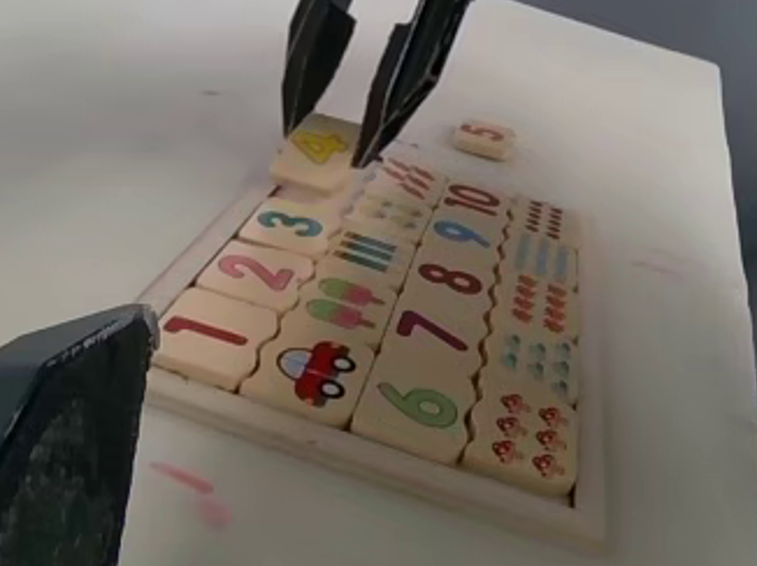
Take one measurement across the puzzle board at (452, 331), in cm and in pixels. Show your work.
Physical size ≈ 12.9 cm
Opposite edges: (195, 244), (598, 380)
Size in the image = √((598 − 195)² + (380 − 244)²) = 425 px
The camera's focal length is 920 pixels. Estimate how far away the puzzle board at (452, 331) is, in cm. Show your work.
Depth = focal length × physical size ÷ size in the image = 920 × 12.9 ÷ 425 = 27.9 cm
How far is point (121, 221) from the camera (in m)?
0.28
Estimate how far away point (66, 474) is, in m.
0.07
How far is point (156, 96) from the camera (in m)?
0.38
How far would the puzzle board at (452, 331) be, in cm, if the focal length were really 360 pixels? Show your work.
Depth = focal length × physical size ÷ size in the image = 360 × 12.9 ÷ 425 = 10.9 cm
